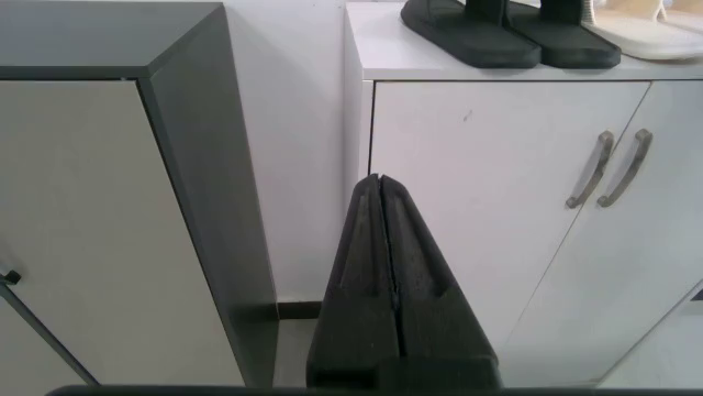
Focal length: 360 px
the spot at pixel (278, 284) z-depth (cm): 91
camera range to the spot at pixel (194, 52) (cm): 43
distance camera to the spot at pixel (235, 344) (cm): 58
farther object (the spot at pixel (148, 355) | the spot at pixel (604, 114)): spot at pixel (148, 355)
